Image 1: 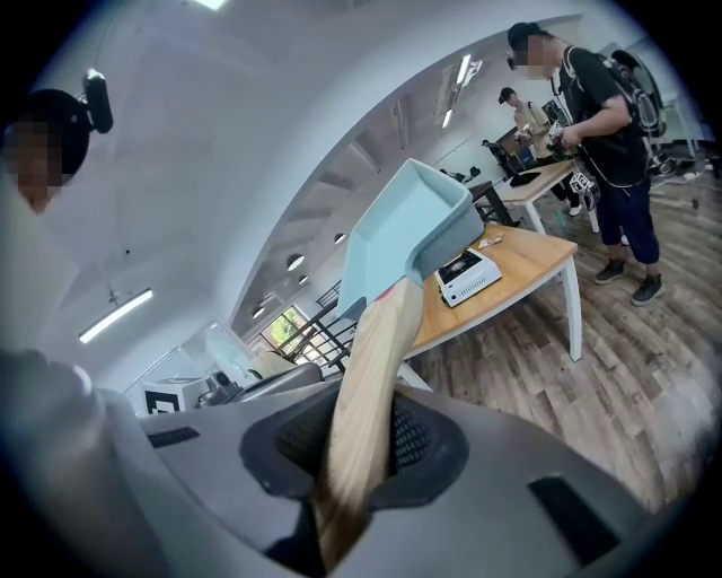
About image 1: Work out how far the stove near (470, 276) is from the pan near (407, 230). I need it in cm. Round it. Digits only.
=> 61
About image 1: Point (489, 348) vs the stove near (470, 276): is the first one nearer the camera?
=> No.
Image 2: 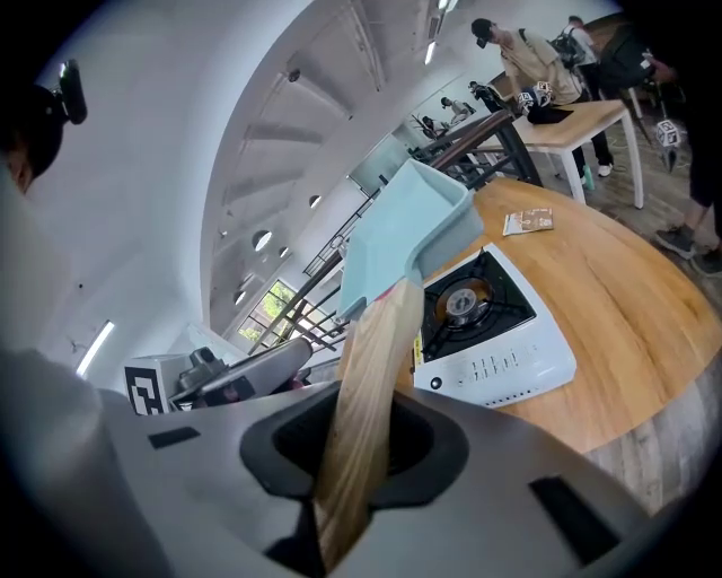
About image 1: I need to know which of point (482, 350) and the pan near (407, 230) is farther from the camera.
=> point (482, 350)
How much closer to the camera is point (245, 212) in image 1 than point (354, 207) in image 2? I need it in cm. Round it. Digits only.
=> 383
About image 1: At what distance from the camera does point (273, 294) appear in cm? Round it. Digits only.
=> 565
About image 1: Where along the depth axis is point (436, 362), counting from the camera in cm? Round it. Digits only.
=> 147
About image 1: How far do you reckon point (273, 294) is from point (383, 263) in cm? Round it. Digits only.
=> 629
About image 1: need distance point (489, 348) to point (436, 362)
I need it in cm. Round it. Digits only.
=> 50
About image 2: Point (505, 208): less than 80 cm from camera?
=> Yes.
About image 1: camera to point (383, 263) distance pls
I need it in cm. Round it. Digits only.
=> 20
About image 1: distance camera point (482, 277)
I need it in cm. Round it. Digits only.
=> 62
